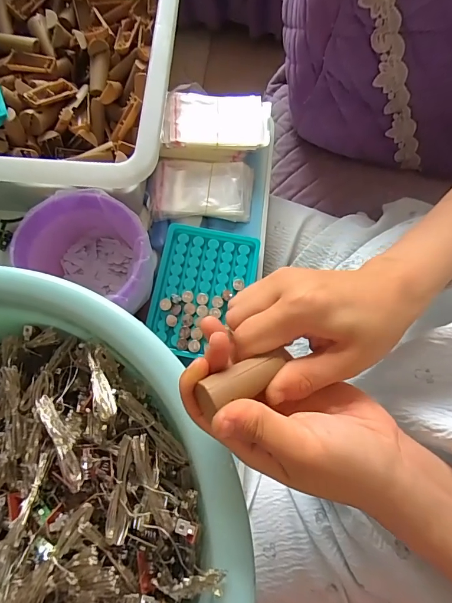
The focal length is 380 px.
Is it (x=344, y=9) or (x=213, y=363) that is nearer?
(x=213, y=363)

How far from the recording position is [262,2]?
3.232 ft

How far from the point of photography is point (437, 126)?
43.0 centimetres

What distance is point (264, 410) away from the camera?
0.602ft

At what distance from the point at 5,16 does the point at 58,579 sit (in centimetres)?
49.8

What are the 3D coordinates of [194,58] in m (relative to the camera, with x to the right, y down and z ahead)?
(-0.098, -0.745, 1.121)

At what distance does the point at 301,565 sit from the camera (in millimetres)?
327

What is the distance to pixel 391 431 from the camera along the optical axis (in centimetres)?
20.9

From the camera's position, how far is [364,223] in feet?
1.415

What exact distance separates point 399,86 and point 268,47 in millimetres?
915

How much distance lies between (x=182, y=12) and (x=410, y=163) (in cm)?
92.5

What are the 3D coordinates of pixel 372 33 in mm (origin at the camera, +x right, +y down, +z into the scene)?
(136, -251, 354)

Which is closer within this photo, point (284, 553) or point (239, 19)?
point (284, 553)

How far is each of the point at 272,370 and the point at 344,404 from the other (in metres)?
0.049

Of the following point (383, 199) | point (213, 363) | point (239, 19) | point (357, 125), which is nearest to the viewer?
point (213, 363)

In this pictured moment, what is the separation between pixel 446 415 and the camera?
238 millimetres

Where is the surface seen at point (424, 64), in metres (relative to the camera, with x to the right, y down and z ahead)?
(0.191, -0.230, 0.371)

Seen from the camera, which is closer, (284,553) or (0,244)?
(284,553)

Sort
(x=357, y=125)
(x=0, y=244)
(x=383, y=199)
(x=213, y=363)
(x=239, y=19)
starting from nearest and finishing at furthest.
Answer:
(x=213, y=363) < (x=0, y=244) < (x=357, y=125) < (x=383, y=199) < (x=239, y=19)

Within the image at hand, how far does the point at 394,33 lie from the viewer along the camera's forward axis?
35.2 cm

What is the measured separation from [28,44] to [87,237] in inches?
7.78

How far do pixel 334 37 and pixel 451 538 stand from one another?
414 mm

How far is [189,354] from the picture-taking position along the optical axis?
0.347 metres
